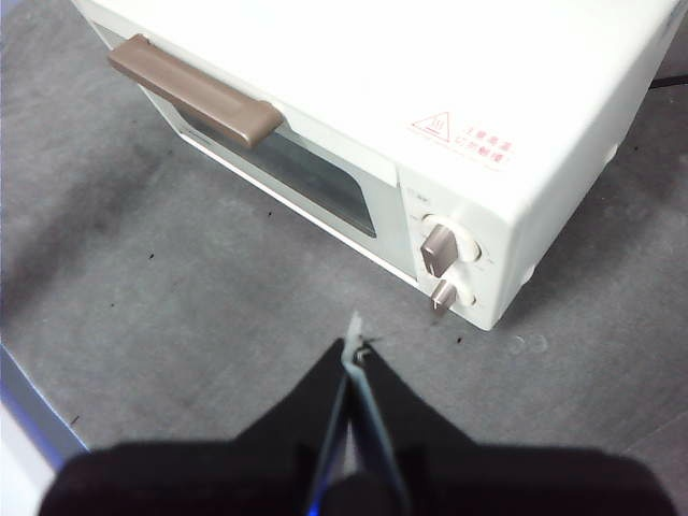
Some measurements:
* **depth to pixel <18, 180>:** 551 millimeters.
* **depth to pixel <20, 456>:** 413 millimeters.
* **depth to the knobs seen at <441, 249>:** 251 millimeters.
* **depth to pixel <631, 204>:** 412 millimeters.
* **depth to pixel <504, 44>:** 249 millimeters.
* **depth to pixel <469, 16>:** 261 millimeters.
